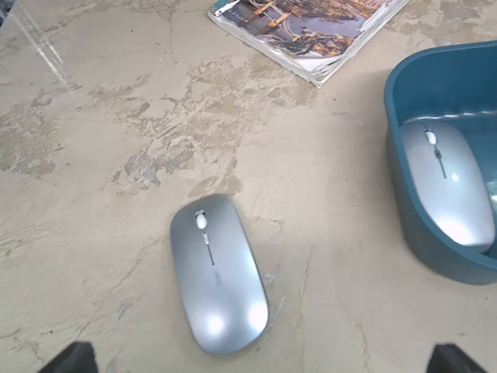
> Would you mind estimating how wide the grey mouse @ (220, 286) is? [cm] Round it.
5 cm
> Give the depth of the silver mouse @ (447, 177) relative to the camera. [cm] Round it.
25 cm
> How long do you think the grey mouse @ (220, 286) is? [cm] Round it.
10 cm
